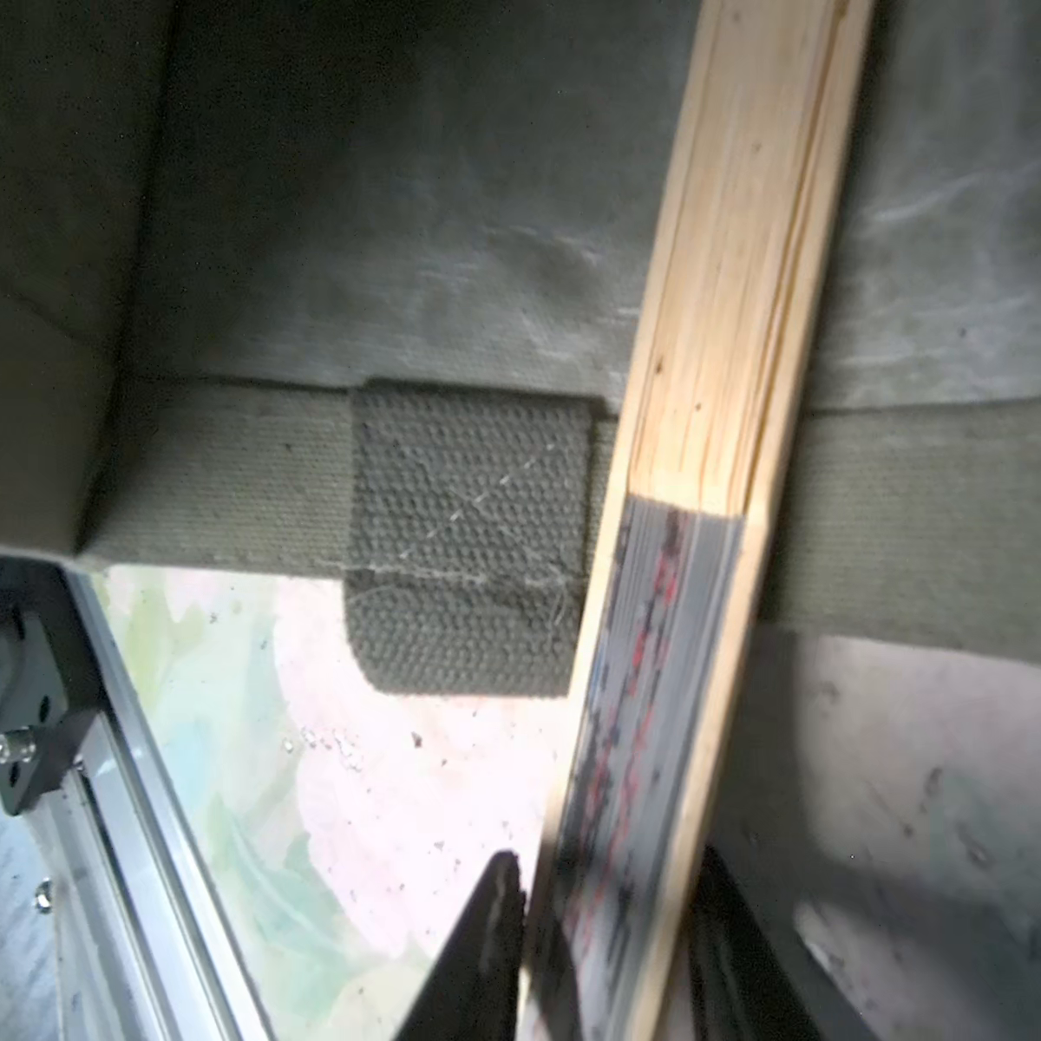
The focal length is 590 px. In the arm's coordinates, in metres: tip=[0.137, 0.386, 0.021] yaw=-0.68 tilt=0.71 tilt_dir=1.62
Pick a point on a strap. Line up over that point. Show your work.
Strap: pixel (473, 541)
Spot straight below the gripper: (592, 869)
Gap right in the picture: about -0.010 m
Gap up in the picture: about 0.049 m
Picture right, in the arm's axes = (cos(yaw), sin(yaw)) = (cos(-0.68), sin(-0.68)) = (0.778, -0.629)
Picture up, in the arm's axes = (-sin(yaw), cos(yaw)) = (0.629, 0.778)
Move = gap right * picture right + gap up * picture up = -0.010 * (0.778, -0.629) + 0.049 * (0.629, 0.778) = (0.023, 0.044) m
Goal = tip + move = (0.137, 0.386) + (0.023, 0.044) = (0.160, 0.430) m
Distance to move = sqrt(0.023^2 + 0.044^2) = 0.050 m
Lined up already (within 0.02 m)? 0.050 >= 0.02, so no
